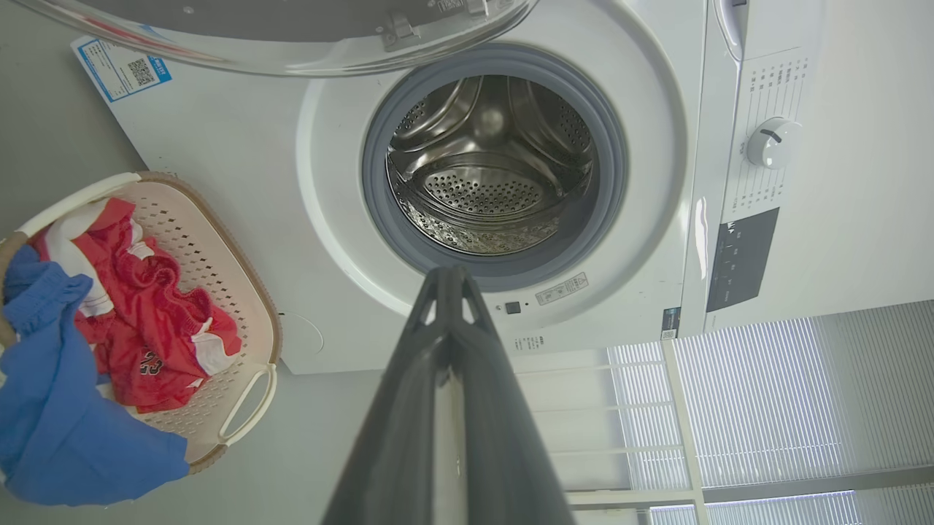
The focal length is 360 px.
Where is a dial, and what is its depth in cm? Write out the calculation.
Location: (773, 143)
Edges: (763, 167), (780, 117)
Size in pixels = sqrt((780 - 763)^2 + (167 - 117)^2) = 53 px
Physical size: about 5.7 cm
Distance from the camera = focal length * physical size / size in pixels = 360 * 5.7 / 53 = 38.7 cm
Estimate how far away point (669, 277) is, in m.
0.51
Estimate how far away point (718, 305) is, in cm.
53.5
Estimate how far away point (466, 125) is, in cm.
80.9
